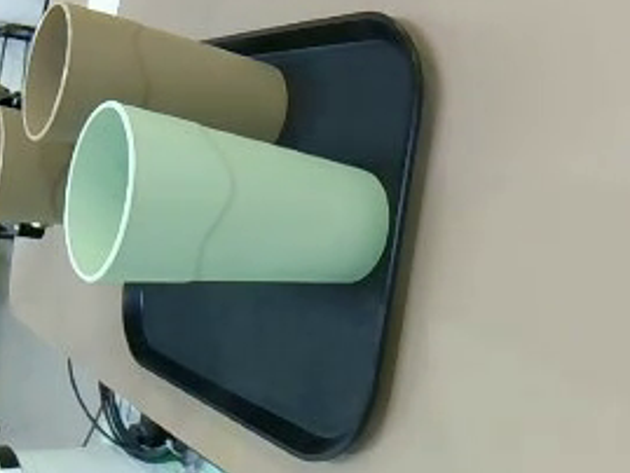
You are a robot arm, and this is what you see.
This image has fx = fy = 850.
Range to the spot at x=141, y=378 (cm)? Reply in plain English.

Roughly 71.0 cm from the viewpoint.

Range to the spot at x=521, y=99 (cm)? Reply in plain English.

Roughly 40.1 cm from the viewpoint.

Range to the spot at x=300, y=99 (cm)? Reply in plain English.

Roughly 55.3 cm from the viewpoint.

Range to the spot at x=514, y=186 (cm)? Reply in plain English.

Roughly 40.0 cm from the viewpoint.

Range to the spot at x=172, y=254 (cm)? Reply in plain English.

Roughly 39.2 cm from the viewpoint.

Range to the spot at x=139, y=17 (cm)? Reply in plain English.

Roughly 79.3 cm from the viewpoint.

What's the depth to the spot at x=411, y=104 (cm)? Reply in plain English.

Approximately 45.0 cm.

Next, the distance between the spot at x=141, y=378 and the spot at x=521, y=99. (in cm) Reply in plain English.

Around 43.8 cm.

